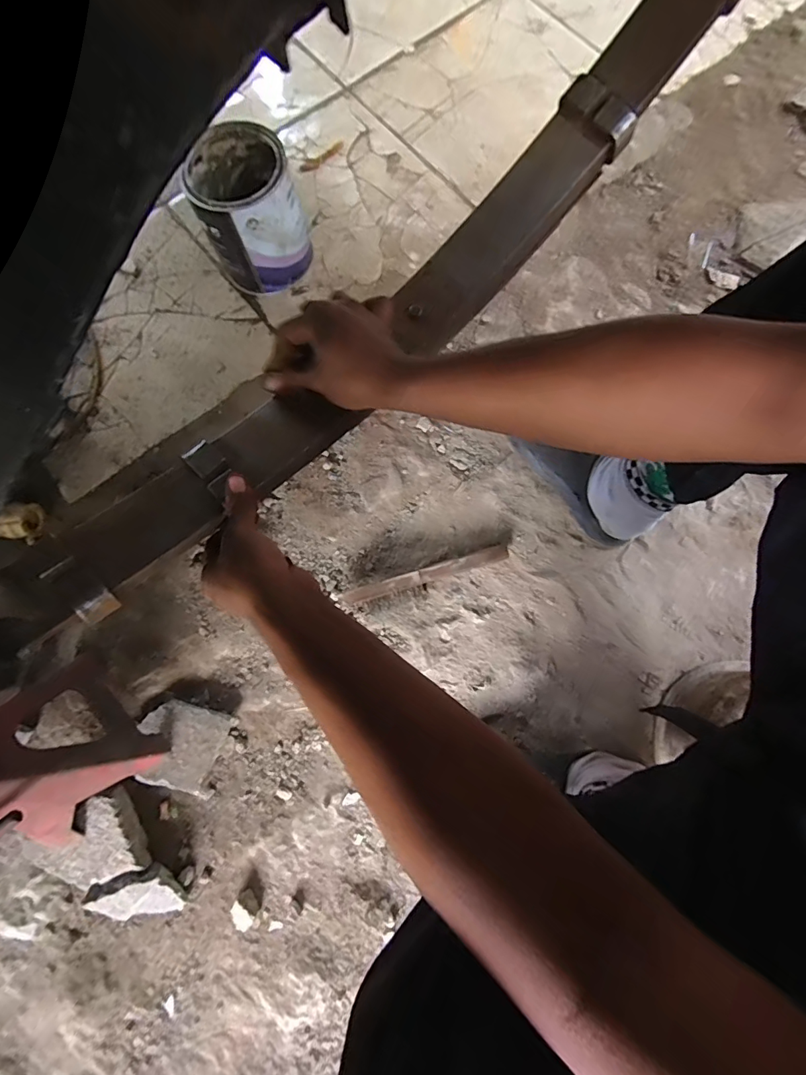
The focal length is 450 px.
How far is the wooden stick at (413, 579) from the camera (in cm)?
63.6
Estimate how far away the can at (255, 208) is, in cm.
69.7
